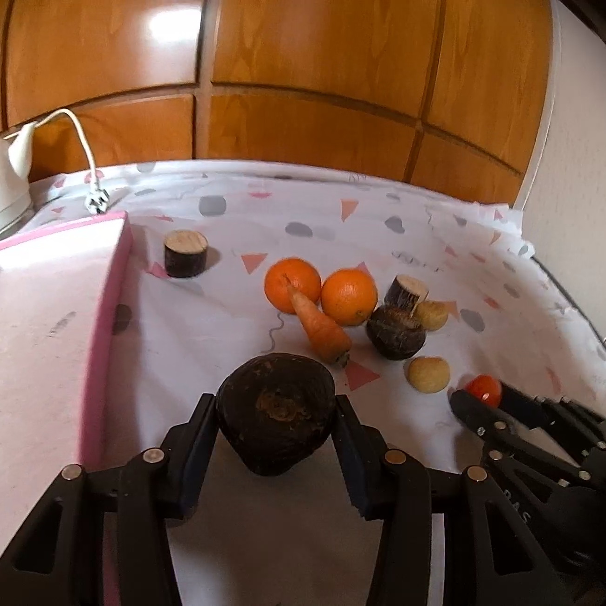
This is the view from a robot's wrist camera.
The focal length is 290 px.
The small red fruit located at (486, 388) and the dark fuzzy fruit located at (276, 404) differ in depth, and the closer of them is the dark fuzzy fruit.
